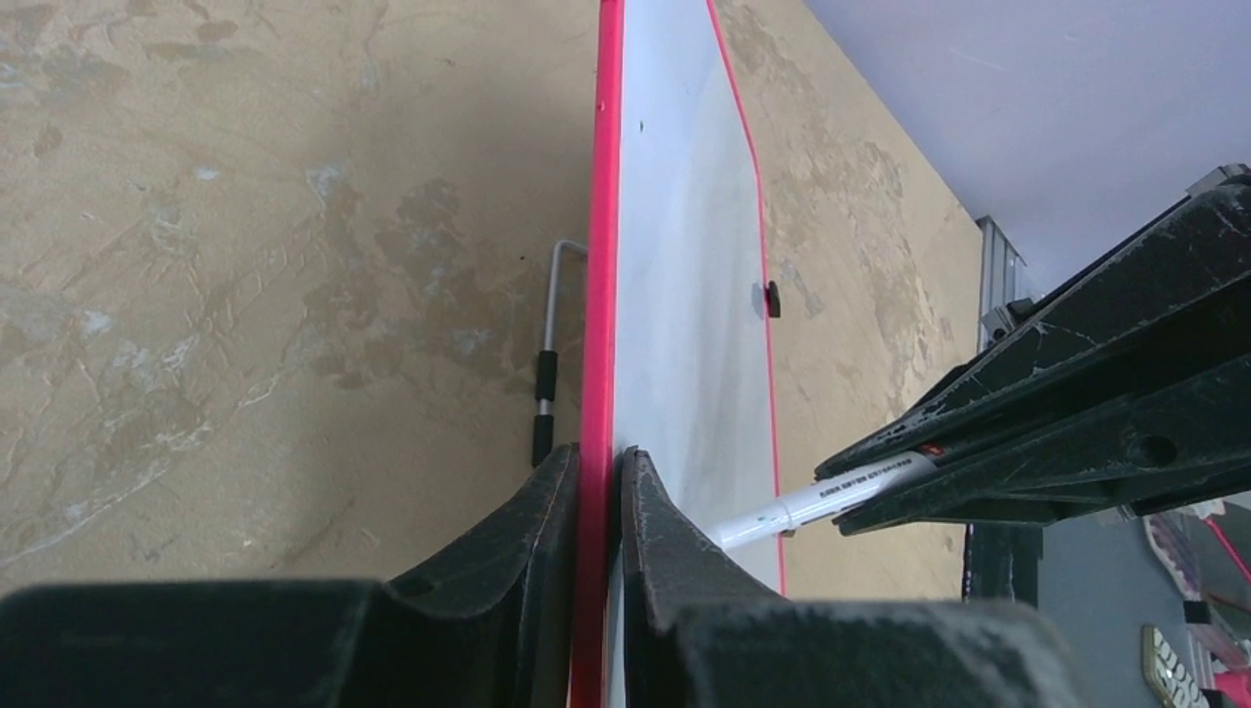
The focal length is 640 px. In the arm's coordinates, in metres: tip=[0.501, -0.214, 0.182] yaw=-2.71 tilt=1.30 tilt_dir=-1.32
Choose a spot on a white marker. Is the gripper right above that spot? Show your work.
White marker: at (835, 494)
Spot straight below the gripper: (402, 539)
Gap right in the image ≈ 0.074 m
Gap up in the image ≈ 0.000 m
Image right, in the arm's axes = (cos(yaw), sin(yaw)) = (cos(-2.71), sin(-2.71)) = (-0.908, -0.418)
Image up, in the arm's axes = (-sin(yaw), cos(yaw)) = (0.418, -0.908)
Move = gap right · image right + gap up · image up = 0.074 · (-0.908, -0.418) + 0.000 · (0.418, -0.908) = (-0.067, -0.031) m
Goal = tip + move = (0.501, -0.214) + (-0.067, -0.031) = (0.434, -0.245) m
Length of the move = √((-0.067)² + (-0.031)²) = 0.074 m
Lined up (within 0.02 m)? 0.074 ≥ 0.02, so no
